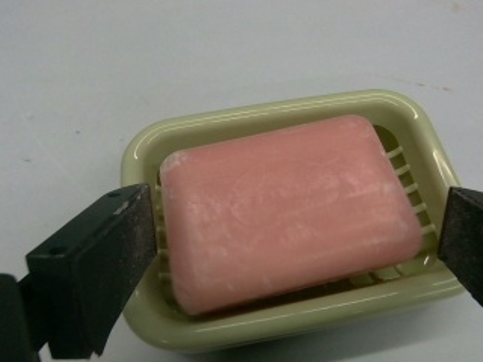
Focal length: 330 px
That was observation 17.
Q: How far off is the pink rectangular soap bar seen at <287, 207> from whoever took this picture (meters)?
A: That's 0.099m.
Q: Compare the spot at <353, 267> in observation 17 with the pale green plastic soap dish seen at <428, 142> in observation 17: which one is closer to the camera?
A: The closer one is the spot at <353, 267> in observation 17.
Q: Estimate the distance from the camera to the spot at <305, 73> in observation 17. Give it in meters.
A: It's 0.180m away.
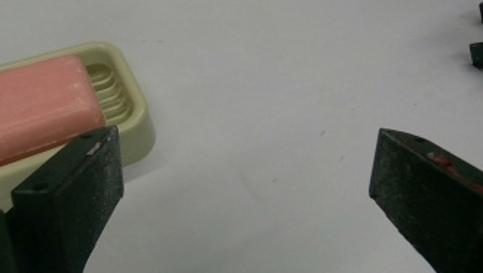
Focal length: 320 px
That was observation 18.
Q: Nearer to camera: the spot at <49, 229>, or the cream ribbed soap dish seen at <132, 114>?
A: The spot at <49, 229> is closest.
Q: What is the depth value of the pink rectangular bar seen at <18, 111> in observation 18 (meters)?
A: Roughly 0.156m from the viewpoint.
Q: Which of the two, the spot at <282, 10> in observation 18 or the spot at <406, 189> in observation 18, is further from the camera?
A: The more distant is the spot at <282, 10> in observation 18.
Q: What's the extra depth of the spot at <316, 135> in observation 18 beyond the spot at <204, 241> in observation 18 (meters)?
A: Just about 0.052m.
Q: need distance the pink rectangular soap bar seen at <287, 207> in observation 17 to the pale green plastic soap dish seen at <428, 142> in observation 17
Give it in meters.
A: ~0.066m
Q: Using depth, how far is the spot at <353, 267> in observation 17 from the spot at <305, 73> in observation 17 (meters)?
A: Close to 0.120m.
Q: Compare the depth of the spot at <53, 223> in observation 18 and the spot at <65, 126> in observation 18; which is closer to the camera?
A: It's the spot at <53, 223> in observation 18.
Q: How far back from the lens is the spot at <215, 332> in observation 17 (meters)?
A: Looks like 0.097m.
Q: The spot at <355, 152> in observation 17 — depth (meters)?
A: It's roughly 0.105m from the lens.
